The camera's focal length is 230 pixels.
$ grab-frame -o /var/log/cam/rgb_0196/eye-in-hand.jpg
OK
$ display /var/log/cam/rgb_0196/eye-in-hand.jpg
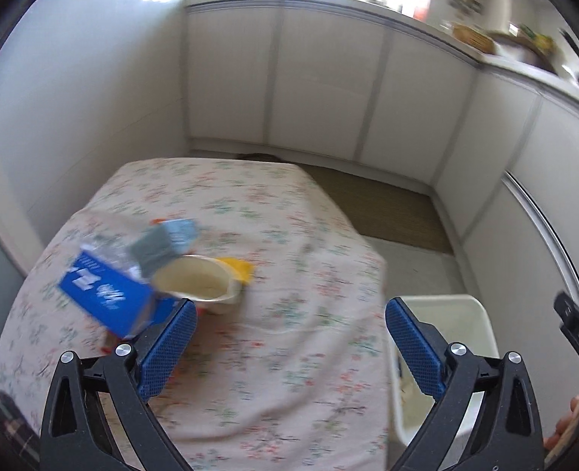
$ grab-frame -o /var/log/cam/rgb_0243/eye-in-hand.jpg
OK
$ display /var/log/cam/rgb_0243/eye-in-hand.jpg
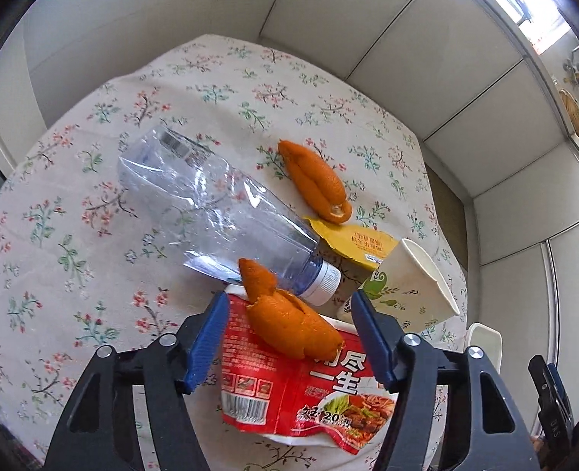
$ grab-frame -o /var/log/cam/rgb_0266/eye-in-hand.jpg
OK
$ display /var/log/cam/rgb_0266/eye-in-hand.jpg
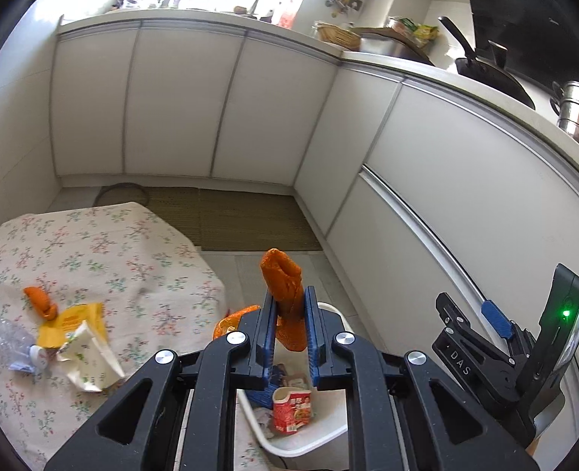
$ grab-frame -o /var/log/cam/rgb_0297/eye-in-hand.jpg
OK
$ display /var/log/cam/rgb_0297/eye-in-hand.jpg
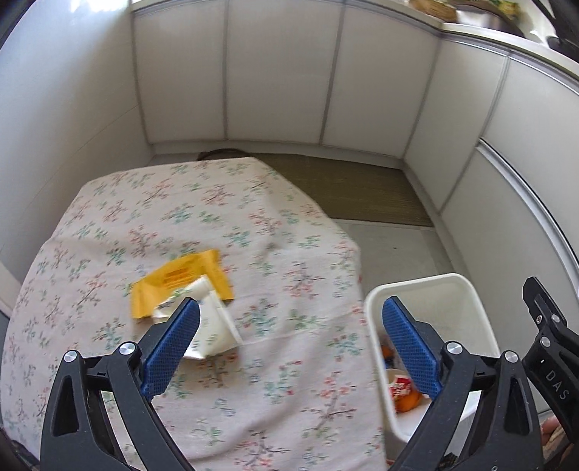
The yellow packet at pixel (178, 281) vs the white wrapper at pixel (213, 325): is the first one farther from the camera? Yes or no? yes
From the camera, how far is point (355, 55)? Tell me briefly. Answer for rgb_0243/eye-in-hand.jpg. 62.7 cm or so.
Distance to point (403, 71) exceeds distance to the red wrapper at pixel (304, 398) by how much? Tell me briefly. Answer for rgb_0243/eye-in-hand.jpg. Around 48.7 cm, I think.
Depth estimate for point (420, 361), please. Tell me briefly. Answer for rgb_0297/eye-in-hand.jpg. Depth: 6.7 cm.
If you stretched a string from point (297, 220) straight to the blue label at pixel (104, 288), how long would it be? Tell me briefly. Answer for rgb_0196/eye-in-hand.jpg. It comes to 30.0 cm.
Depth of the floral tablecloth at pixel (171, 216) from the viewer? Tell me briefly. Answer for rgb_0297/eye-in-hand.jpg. 34.1 cm or so.
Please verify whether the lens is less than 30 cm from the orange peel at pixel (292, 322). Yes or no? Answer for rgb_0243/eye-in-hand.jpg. yes
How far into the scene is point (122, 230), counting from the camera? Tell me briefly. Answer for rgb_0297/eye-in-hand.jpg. 30.9 cm, roughly.
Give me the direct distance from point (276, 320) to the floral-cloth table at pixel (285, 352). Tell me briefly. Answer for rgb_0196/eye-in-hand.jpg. They're about 4.2 cm apart.
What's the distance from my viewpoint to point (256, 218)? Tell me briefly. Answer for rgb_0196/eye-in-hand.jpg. Point (256, 218) sits about 37.9 cm away.
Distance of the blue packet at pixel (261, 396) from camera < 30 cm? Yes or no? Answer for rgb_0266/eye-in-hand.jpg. no
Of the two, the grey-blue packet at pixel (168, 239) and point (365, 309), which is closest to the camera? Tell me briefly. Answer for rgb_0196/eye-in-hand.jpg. The grey-blue packet at pixel (168, 239), I think.
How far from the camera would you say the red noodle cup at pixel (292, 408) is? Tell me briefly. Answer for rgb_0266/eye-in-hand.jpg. It's 38.1 cm away.
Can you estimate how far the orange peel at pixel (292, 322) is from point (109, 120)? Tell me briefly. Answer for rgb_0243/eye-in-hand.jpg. Estimated: 25.0 cm.
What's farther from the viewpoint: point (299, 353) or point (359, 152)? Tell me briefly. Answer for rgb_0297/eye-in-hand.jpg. Point (359, 152) is further away.
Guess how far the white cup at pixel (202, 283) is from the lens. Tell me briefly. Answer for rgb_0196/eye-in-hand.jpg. Maybe 21.0 cm.
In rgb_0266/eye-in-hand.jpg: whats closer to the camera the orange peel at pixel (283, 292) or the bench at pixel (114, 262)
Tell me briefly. The orange peel, it seems.
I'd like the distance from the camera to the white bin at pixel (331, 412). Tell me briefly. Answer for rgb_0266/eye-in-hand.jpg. The white bin at pixel (331, 412) sits about 38.6 cm away.
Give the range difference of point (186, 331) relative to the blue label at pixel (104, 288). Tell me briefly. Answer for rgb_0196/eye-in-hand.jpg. Just about -6.9 cm.
